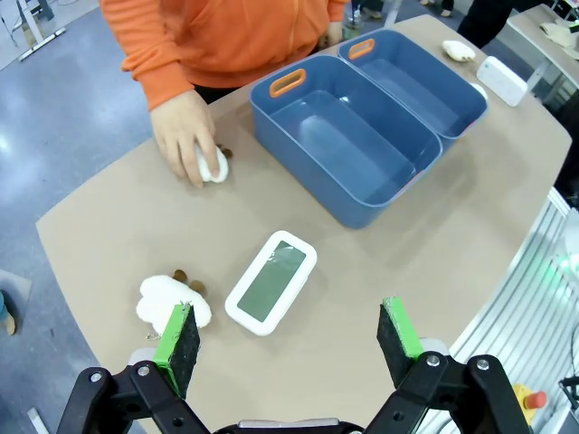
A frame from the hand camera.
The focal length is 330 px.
the clock at x=272, y=281 further than 90 centimetres from cam
Answer yes or no.
No.
Could you estimate how far the spot at x=32, y=387 is from the camera? Answer in a sentence.
I'd estimate 104.9 centimetres.
How far is the clock at x=272, y=281 away from the spot at x=32, y=387? Tell me briefly.
151.7 centimetres or so.
Tell me how far into the scene the spot at x=345, y=103 sits, measured from the camera. Tell me briefly.
Looks like 60.0 centimetres.
Which is closer to the camera if you compare the spot at x=156, y=99 and the spot at x=147, y=178? Tell me briefly.
The spot at x=156, y=99, it seems.
What is the direct line distance between the spot at x=156, y=99 and the spot at x=254, y=180? Tell me briefly.
roughly 20.3 centimetres
For the spot at x=110, y=394 and the spot at x=205, y=250, which is farther from the camera? Tell me briefly.
the spot at x=205, y=250
